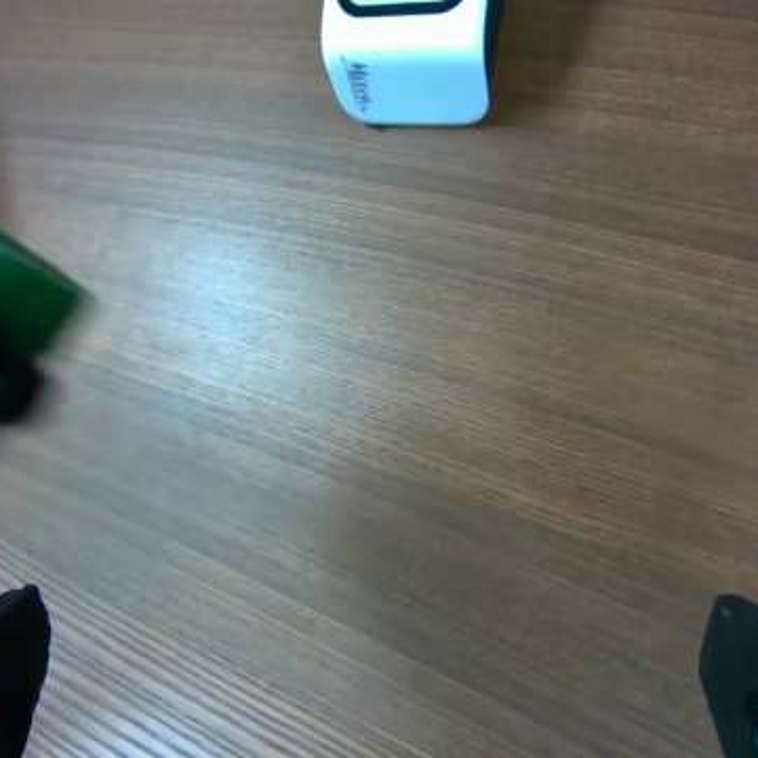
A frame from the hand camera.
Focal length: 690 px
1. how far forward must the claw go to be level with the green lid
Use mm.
101 millimeters
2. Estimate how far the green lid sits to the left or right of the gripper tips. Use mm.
left 98 millimeters
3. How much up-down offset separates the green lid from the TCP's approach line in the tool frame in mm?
up 19 millimeters
